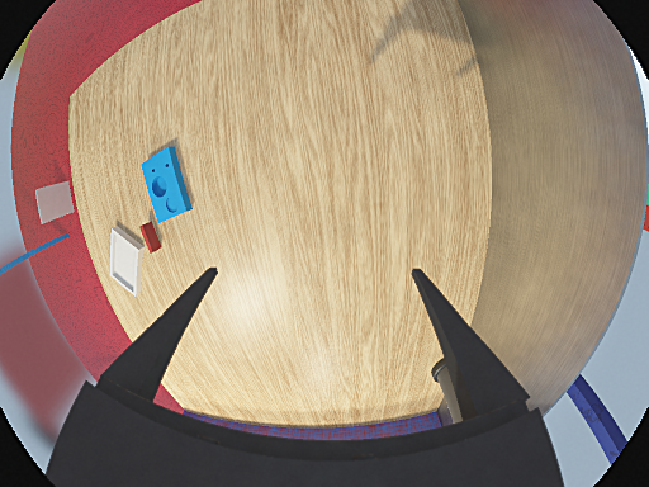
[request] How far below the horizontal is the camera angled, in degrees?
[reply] 70 deg
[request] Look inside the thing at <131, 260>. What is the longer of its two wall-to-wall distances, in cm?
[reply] 10.9 centimetres
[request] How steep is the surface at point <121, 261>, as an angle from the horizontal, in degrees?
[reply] 3 deg
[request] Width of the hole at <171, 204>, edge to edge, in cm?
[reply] 2.6 centimetres
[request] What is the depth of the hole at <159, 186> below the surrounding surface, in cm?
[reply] 1.2 centimetres
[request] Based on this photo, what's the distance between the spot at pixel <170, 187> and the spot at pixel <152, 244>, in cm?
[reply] 10.8 centimetres
